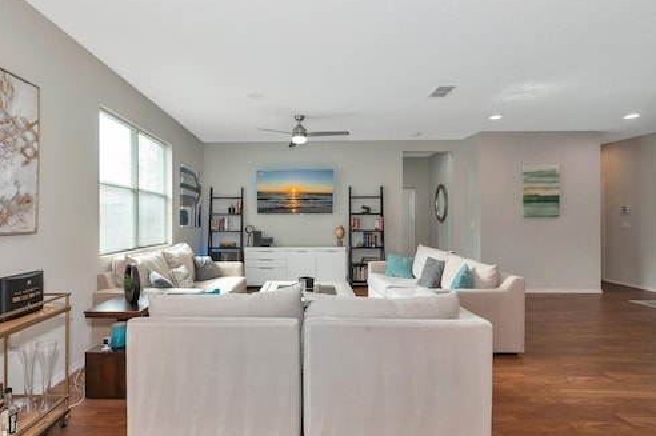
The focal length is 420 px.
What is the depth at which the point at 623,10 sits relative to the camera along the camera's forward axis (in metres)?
3.20

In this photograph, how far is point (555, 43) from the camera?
3743mm

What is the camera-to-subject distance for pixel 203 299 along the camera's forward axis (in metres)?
2.35

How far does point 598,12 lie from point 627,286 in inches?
268

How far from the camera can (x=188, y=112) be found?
5717mm

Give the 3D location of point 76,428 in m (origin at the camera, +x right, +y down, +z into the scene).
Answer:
(-1.57, 1.32, 2.48)

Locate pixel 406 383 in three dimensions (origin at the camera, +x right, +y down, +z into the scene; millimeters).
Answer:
(405, 876, 2264)

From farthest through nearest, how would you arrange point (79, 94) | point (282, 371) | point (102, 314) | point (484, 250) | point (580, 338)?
point (484, 250), point (580, 338), point (79, 94), point (102, 314), point (282, 371)

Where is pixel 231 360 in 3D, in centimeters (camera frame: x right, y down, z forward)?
(-52, 77, 222)

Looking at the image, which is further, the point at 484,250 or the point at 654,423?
the point at 484,250

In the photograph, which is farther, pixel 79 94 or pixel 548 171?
pixel 548 171

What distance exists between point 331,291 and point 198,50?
292 cm

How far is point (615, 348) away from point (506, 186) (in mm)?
3688

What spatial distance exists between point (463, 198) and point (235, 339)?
6.83 m

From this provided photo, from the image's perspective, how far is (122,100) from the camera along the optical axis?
4272 millimetres

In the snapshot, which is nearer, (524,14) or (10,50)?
(10,50)

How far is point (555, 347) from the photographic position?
447 cm

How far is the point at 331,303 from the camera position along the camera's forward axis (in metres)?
2.40

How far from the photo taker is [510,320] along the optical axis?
13.6 ft

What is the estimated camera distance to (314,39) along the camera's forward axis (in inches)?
136

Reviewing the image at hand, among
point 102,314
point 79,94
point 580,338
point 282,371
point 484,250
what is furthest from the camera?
point 484,250

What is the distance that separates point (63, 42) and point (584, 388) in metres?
4.88

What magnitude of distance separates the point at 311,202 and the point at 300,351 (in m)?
5.66
